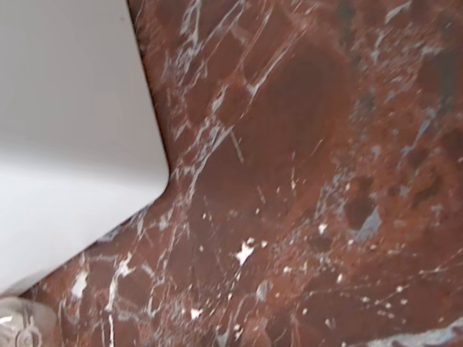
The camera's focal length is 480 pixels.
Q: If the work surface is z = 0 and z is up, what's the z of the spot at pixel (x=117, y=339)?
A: About 0.0 centimeters
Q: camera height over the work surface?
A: About 22.9 centimeters
